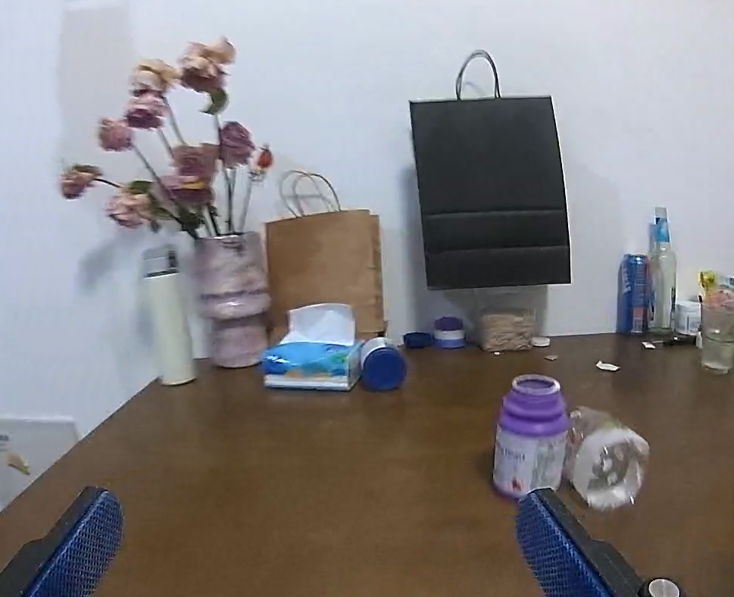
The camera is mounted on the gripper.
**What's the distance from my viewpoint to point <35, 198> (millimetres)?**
860

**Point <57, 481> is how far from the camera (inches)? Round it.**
16

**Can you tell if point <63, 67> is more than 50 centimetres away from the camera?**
yes

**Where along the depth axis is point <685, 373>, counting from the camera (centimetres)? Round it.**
63

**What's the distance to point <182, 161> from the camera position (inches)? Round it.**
26

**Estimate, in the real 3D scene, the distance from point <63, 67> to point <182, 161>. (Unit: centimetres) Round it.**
55

